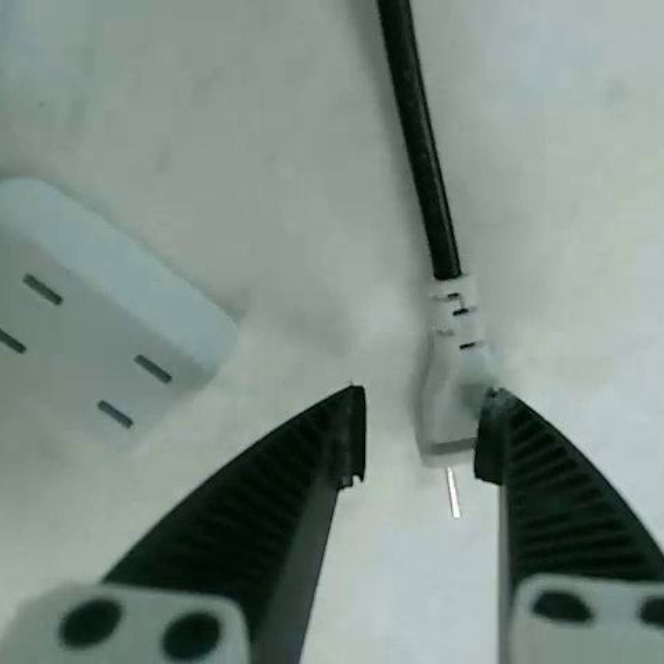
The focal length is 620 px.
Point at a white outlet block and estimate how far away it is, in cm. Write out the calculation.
Location: (80, 324)
Edges: (21, 399), (121, 232)
Size in the image = sqrt((121 - 21)**2 + (399 - 232)**2) = 195 px
Actual size ~ 3.6 cm
Distance from the camera = focal length * actual size / size in the image = 620 * 3.6 / 195 = 11.4 cm
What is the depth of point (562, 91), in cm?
11.4
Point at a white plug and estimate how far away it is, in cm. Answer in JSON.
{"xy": [455, 368], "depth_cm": 12.8}
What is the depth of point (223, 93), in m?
0.112
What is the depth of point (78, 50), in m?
0.109
